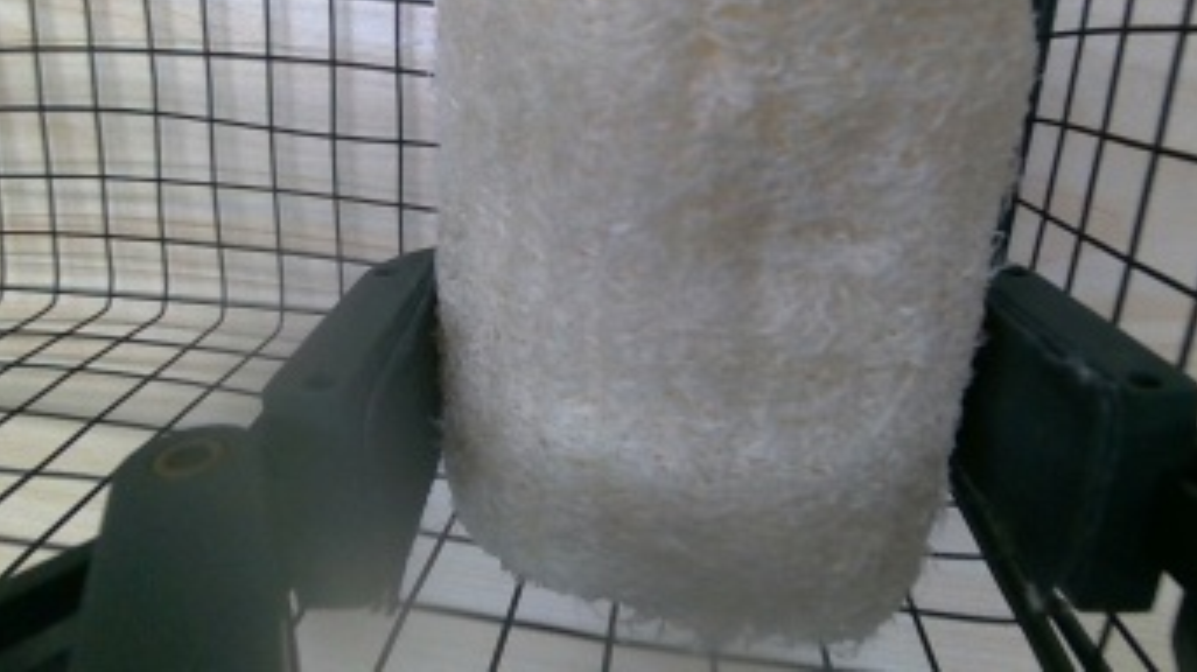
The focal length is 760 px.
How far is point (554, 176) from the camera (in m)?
0.07
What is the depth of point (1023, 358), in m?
0.08
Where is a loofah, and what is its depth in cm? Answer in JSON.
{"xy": [740, 50], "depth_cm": 5.8}
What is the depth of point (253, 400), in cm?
16.8
